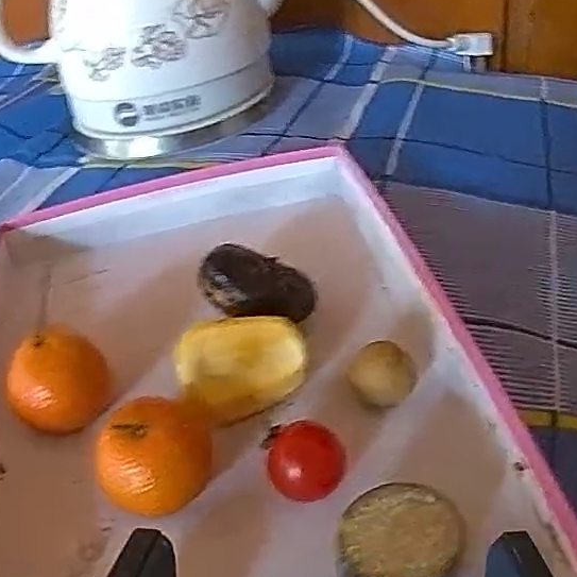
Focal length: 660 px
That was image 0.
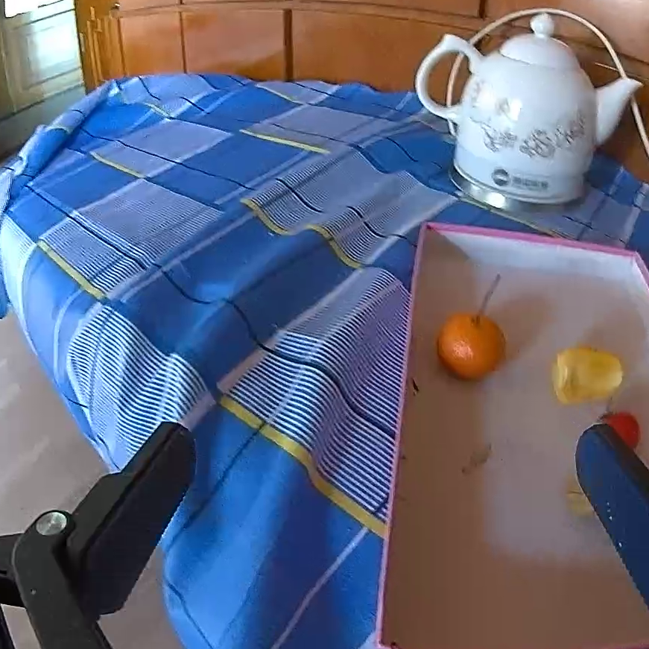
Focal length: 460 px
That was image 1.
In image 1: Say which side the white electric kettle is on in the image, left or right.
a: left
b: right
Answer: b
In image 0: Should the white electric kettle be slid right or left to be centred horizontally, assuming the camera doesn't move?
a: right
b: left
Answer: a
